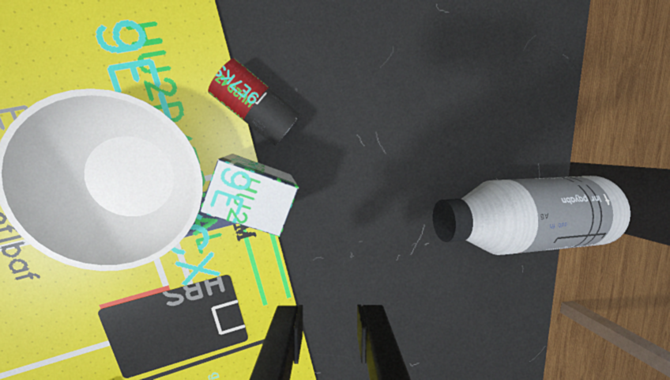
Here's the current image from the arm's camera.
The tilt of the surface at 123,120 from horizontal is 48 degrees.
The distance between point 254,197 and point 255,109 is 6cm.
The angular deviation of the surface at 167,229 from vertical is 32 degrees.
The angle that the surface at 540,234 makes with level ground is 14 degrees.
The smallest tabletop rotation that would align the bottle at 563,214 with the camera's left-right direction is 1 degree.
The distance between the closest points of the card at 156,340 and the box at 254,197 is 5cm.
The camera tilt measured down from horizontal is 75 degrees.
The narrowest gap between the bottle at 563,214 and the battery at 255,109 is 11cm.
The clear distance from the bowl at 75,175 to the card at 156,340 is 4cm.
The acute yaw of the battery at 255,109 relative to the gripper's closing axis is 39 degrees.
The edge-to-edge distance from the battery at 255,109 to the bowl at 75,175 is 3cm.
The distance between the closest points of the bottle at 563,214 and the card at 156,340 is 15cm.
